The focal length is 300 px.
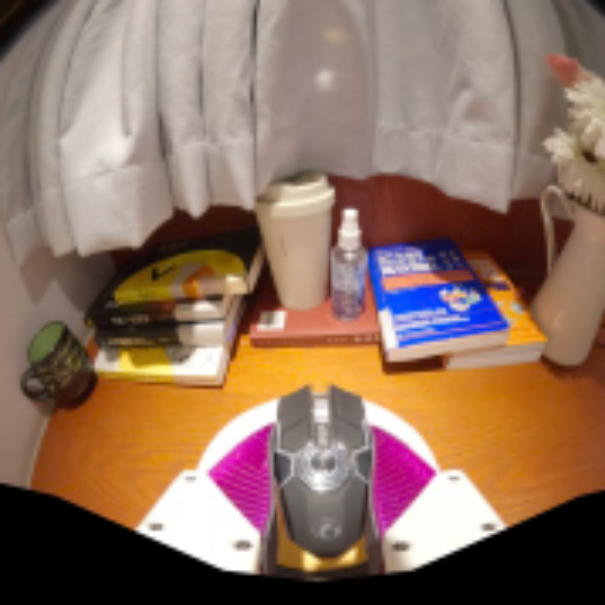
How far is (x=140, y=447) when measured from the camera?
268 mm

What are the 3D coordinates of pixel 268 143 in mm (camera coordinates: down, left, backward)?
(-143, 32, -238)

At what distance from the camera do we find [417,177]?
34.5cm

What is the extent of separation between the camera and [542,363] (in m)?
0.294

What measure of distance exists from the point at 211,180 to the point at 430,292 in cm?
28.2

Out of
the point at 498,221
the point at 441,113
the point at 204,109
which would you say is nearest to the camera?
the point at 204,109

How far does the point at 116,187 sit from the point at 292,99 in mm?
174

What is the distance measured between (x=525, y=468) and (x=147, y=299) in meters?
0.491

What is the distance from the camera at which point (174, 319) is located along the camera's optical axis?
0.342 meters

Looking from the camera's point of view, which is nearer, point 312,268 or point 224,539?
point 224,539

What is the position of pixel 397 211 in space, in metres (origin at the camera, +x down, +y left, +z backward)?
(-0.141, -0.143, -0.423)

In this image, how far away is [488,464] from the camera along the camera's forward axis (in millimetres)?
215

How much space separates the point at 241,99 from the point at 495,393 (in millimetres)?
394

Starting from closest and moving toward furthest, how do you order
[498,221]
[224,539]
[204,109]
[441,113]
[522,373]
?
[224,539] < [204,109] < [441,113] < [522,373] < [498,221]

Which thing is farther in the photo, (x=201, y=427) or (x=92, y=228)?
(x=201, y=427)

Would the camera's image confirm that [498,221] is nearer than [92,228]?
No

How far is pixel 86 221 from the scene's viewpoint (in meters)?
0.197

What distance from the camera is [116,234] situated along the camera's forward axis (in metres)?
0.206

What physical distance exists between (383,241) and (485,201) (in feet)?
0.717

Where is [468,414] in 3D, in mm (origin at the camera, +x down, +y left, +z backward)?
(119, -177, -266)

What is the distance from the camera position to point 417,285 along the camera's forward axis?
365 mm

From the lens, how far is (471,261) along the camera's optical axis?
41.9cm

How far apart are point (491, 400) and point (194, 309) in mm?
363
